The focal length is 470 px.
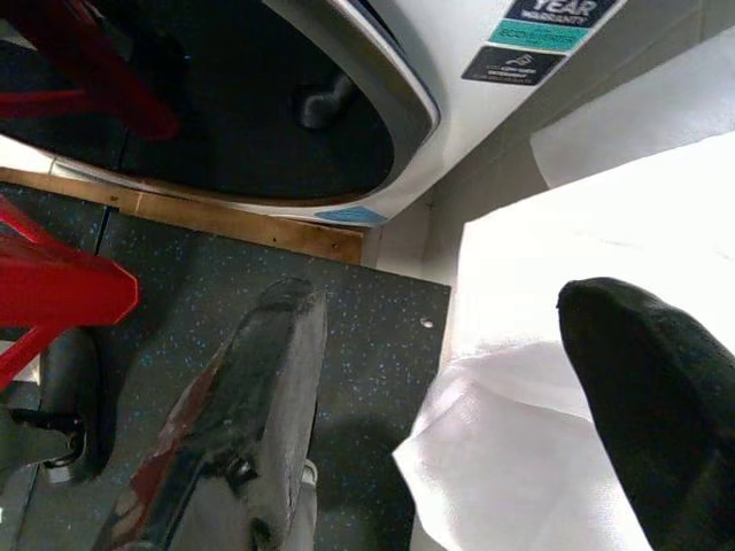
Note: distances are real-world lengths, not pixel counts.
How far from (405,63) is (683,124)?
6.15 inches

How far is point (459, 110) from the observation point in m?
0.324

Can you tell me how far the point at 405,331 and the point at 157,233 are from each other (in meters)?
0.380

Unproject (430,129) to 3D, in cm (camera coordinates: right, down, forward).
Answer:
(4.2, -9.5, 31.1)

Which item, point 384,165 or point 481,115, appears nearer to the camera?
point 481,115

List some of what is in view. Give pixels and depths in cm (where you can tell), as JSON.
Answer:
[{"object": "white plastic sheet", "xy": [573, 378]}, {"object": "dark speckled floor", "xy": [193, 305], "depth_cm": 64.5}]

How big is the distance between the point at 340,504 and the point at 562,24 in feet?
2.094

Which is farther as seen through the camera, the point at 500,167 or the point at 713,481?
the point at 500,167

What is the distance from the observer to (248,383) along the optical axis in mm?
61

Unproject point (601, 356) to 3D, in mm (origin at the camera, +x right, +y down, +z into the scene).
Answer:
(44, 16, 86)

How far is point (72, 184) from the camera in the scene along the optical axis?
0.713m

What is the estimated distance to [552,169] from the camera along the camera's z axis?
375 mm

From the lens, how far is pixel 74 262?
1.734ft

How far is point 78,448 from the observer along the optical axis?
56.6 cm

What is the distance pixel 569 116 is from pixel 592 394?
34.1 centimetres

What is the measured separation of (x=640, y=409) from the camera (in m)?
0.075

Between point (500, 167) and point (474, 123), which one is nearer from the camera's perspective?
point (474, 123)

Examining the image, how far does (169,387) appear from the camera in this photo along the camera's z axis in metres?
0.634
